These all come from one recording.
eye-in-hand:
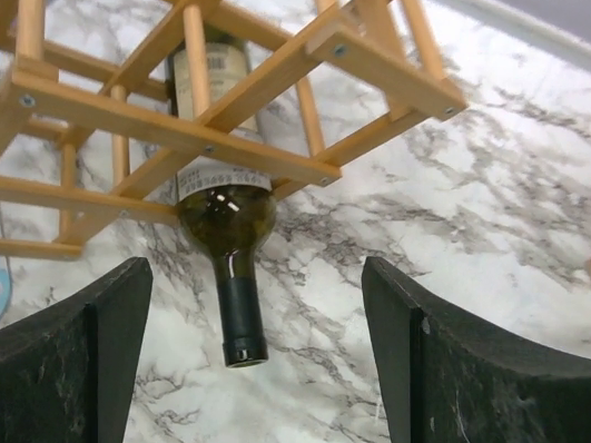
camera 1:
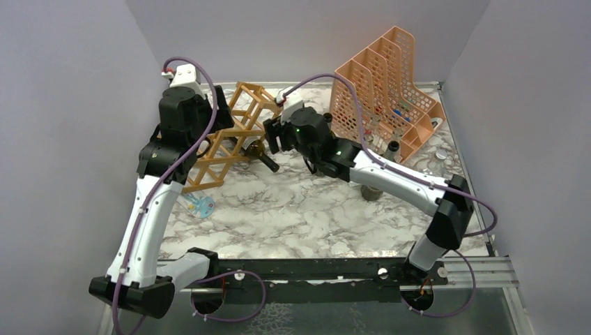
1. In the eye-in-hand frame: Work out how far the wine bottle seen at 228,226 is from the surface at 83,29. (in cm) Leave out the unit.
35
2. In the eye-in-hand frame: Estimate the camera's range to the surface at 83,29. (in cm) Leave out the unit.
53
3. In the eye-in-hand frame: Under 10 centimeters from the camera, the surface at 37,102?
No.
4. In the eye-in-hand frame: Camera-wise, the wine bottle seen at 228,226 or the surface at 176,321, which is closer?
wine bottle seen at 228,226
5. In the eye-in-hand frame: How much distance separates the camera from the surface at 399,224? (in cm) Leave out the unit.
44
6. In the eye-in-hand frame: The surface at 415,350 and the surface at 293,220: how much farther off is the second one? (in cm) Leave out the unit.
35
